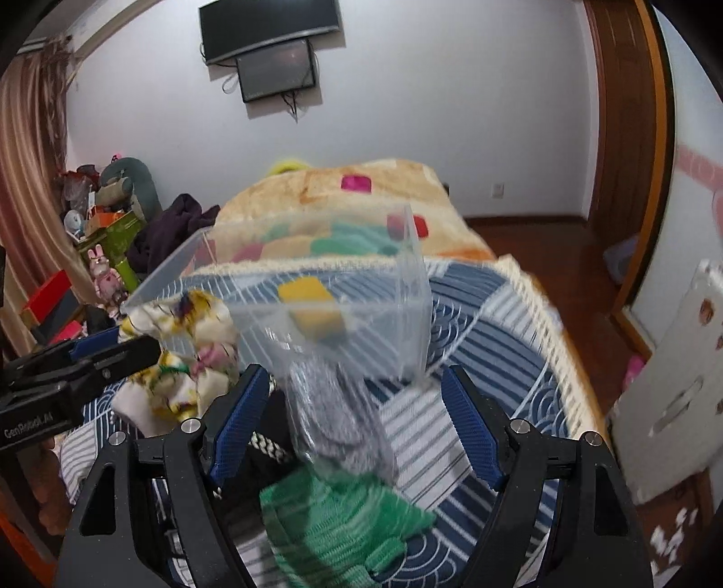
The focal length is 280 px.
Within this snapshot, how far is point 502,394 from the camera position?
167mm

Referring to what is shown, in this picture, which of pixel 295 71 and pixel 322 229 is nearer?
pixel 322 229

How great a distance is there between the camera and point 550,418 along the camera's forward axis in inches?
5.64

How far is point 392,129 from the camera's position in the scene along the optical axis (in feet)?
4.307

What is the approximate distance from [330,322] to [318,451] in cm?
7.5

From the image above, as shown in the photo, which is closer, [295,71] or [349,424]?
[349,424]

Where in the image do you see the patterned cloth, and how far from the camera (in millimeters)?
(181, 358), 151 millimeters

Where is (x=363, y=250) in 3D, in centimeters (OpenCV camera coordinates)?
(1.2, -5.8, 31.8)

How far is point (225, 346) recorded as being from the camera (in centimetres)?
15.7

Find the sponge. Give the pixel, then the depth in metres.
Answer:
[312,308], 0.157 metres

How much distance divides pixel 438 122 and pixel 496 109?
0.399m

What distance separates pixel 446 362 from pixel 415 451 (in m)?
0.077

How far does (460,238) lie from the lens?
19.96 inches

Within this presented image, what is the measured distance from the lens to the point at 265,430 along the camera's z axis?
131 mm

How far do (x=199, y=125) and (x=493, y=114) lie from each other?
1707mm

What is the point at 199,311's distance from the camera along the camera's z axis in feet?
0.507

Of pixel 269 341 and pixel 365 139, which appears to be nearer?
pixel 269 341

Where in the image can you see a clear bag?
(330, 407)

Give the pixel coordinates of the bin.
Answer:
(407, 272)

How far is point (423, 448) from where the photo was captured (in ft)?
0.500

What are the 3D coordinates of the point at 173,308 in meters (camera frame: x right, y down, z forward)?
(-0.112, 0.005, 0.149)
